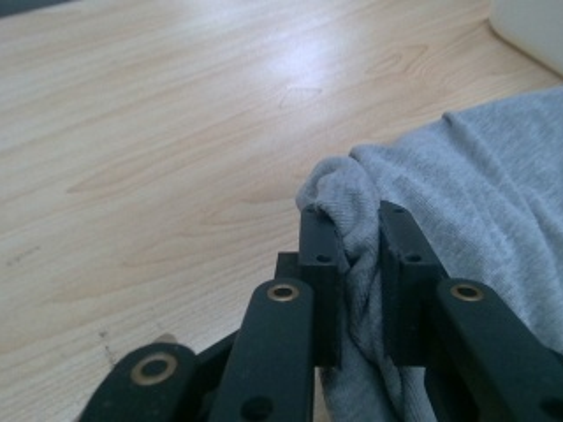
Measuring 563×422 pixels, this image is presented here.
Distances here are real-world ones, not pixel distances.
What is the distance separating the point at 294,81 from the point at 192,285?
0.151 m

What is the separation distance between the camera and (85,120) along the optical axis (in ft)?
0.765

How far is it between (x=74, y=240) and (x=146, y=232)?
0.033 metres

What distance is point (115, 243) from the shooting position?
186mm

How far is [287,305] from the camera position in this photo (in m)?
0.068

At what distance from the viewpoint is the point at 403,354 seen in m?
0.077

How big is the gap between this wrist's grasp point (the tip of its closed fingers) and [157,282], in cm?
10.0

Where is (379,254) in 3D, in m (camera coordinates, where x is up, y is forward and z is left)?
(-0.011, 0.094, -0.024)

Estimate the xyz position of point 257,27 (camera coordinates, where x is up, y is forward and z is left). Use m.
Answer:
(0.138, 0.288, 0.017)

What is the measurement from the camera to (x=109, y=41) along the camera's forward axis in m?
0.277

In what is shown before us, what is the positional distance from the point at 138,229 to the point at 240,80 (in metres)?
0.122

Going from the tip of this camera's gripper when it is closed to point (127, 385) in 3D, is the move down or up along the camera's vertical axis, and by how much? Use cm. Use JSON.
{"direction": "down", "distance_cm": 1.7}

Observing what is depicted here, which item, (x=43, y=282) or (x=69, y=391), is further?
(x=43, y=282)

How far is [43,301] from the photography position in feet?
0.561

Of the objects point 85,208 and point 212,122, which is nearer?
point 85,208

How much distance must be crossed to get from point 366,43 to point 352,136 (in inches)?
3.89

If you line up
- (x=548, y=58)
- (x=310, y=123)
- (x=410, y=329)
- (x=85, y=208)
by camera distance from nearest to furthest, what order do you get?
(x=410, y=329)
(x=85, y=208)
(x=310, y=123)
(x=548, y=58)

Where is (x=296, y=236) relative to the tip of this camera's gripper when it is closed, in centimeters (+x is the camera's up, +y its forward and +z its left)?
(-0.5, 7.4, 1.2)

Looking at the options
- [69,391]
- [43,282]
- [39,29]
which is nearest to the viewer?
[69,391]

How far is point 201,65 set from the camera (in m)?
0.262

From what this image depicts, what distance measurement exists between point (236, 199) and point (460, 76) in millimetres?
181

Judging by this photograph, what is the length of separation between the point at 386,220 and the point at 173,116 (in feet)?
0.579

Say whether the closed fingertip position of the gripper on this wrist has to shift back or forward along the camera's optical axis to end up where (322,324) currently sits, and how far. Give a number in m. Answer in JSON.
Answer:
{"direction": "back", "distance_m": 0.033}

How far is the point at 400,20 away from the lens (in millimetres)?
297

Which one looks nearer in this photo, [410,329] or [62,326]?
[410,329]

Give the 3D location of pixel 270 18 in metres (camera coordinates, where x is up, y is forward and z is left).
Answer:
(0.149, 0.296, 0.008)

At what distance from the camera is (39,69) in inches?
10.21
